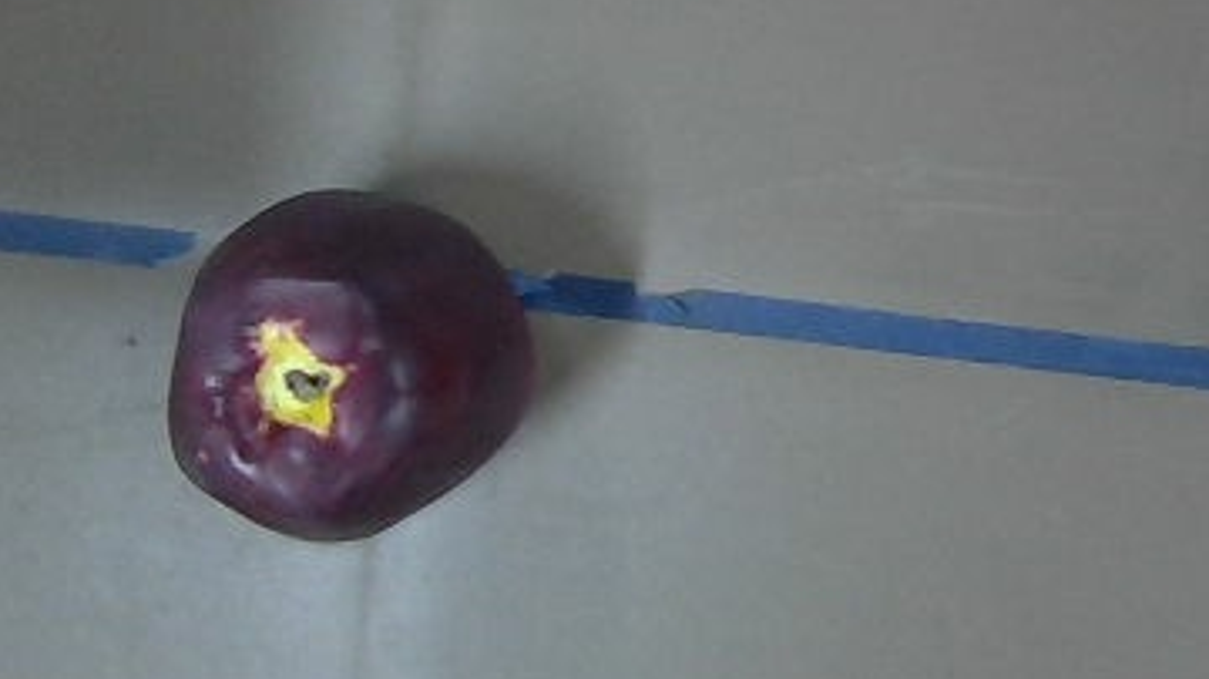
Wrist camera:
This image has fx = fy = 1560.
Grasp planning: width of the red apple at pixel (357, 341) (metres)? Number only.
0.073
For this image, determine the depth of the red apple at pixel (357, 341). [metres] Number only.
0.317
